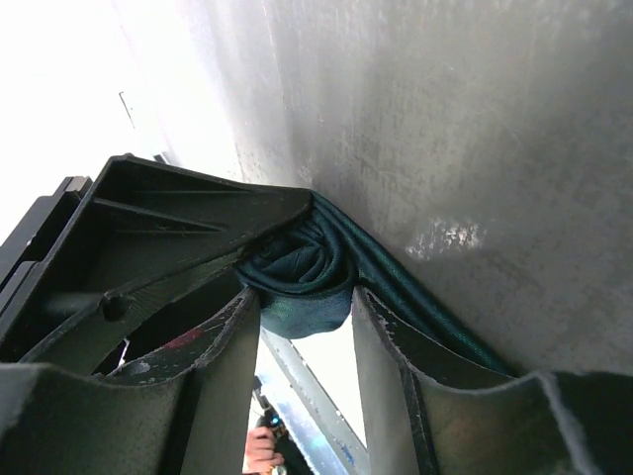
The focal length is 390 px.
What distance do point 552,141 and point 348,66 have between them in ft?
0.19

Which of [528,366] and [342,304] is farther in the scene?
[342,304]

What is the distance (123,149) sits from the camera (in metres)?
0.79

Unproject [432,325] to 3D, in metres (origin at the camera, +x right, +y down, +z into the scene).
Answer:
(0.035, 0.025, 0.115)

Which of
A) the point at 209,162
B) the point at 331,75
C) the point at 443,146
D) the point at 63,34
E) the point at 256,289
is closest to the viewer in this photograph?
the point at 443,146

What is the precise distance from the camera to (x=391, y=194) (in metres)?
0.11

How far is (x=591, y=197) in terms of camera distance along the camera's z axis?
0.06 metres

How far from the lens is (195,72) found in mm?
226

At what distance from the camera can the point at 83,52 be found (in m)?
0.65

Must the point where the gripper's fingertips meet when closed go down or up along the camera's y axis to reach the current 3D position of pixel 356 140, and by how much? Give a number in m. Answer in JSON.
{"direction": "up", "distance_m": 0.050}

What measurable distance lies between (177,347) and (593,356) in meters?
0.09

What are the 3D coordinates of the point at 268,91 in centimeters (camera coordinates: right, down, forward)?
(-1.9, -5.8, 15.1)

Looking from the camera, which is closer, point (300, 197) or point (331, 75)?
point (331, 75)

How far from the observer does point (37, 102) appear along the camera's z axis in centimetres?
65.9

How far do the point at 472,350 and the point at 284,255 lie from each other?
74 mm

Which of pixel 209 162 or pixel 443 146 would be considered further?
pixel 209 162

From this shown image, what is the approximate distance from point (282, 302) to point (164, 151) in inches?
18.34

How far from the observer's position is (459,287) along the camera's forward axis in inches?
4.09

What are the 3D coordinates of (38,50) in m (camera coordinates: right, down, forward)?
(-0.446, -0.304, 0.614)

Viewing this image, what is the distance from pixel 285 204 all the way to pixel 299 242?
0.02 m

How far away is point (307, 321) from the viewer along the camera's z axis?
14.6cm

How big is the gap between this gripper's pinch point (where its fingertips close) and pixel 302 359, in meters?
0.22

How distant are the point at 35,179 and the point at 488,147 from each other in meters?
0.88

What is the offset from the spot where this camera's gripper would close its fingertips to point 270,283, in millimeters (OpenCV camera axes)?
(-13, -4, -7)

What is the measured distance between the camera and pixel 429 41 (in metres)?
0.08

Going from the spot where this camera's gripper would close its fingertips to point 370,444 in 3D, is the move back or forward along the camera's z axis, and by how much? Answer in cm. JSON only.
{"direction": "back", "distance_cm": 4.4}

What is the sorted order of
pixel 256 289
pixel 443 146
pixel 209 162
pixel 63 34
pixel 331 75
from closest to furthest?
pixel 443 146, pixel 331 75, pixel 256 289, pixel 209 162, pixel 63 34
